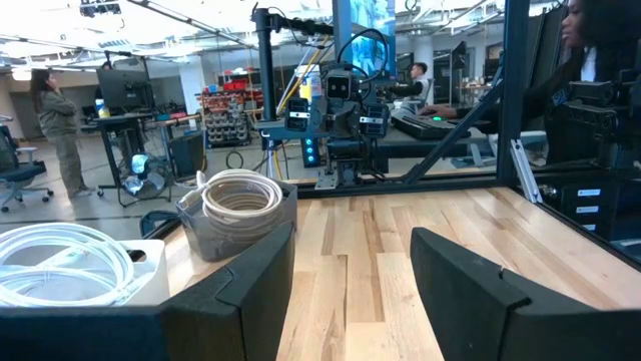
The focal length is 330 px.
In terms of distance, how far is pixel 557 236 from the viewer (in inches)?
16.59

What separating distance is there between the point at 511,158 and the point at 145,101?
4146 mm

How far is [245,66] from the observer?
14.036ft

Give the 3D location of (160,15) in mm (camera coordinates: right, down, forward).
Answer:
(-2030, -2102, 4013)

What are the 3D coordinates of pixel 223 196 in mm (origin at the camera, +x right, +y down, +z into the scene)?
(-186, 22, 608)

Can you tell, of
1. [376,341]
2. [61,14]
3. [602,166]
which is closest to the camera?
[376,341]

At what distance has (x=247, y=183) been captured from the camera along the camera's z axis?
0.634 metres

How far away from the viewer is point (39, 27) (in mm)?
3911

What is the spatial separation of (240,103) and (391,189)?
399.8cm

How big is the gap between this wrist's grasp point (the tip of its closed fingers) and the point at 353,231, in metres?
0.416

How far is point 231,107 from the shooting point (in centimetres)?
429.6

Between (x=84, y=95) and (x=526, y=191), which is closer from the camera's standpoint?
(x=526, y=191)

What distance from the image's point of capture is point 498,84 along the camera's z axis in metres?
0.658

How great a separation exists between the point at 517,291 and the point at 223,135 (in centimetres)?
454.4

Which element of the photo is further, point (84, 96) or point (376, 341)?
point (84, 96)

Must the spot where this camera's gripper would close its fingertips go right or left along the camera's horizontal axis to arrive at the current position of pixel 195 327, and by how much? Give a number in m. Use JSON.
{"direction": "left", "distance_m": 0.027}

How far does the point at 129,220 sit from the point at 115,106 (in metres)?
1.455

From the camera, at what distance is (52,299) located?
14.89 inches

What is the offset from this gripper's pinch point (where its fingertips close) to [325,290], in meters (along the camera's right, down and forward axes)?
(-0.008, 0.110, 0.285)

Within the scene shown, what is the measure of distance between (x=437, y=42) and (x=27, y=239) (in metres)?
3.784

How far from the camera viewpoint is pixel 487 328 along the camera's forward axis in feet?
0.213

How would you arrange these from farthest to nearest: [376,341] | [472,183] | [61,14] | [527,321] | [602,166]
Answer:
[61,14] → [602,166] → [472,183] → [376,341] → [527,321]

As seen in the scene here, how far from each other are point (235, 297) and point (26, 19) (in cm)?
553.9

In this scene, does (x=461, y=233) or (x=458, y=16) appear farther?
(x=458, y=16)

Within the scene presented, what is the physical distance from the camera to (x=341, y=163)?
0.738m

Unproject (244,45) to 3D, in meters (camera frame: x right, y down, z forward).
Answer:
(-1.021, -1.798, 4.203)

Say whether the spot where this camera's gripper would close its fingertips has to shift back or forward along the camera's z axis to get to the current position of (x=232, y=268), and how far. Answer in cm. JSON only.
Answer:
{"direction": "back", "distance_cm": 3.5}
